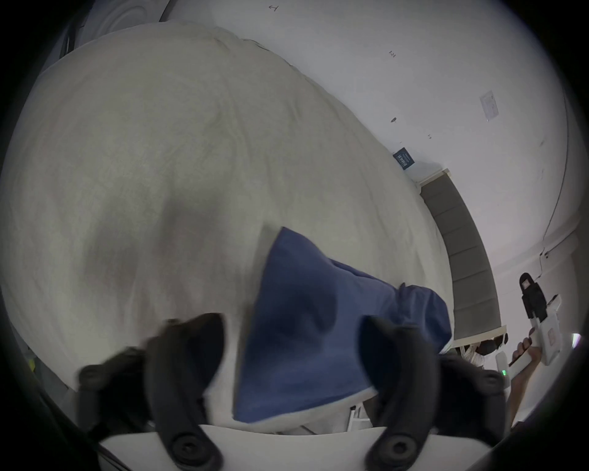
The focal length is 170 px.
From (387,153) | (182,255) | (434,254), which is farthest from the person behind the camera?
(387,153)

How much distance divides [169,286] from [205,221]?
5.8cm

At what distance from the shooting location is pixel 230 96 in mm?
201

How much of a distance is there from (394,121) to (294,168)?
1108mm

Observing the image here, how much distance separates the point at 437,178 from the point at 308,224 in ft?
4.711

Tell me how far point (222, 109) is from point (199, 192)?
14.3cm

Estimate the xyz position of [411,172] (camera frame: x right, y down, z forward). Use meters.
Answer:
(0.934, -0.517, 1.142)

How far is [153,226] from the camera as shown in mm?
100

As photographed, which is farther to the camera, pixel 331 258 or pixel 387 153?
pixel 387 153

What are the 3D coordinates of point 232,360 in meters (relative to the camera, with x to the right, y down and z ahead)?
(-0.045, 0.090, 0.101)

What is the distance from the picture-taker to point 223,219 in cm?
13.9

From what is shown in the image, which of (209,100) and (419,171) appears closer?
(209,100)

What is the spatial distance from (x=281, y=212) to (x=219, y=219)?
0.067m

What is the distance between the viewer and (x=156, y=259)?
95 millimetres

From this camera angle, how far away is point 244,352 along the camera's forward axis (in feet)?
0.359

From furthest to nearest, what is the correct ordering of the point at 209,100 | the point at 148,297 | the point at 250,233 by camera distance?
the point at 209,100 → the point at 250,233 → the point at 148,297

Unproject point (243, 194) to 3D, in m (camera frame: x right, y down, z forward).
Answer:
(-0.049, -0.041, 0.160)

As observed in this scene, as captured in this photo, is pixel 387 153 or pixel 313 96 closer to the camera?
pixel 313 96

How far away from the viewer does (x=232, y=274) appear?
0.127 meters

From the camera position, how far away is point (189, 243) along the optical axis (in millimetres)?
115

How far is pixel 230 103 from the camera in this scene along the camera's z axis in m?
0.196

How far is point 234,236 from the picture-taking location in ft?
0.458

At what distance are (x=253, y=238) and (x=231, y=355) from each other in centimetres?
9.8
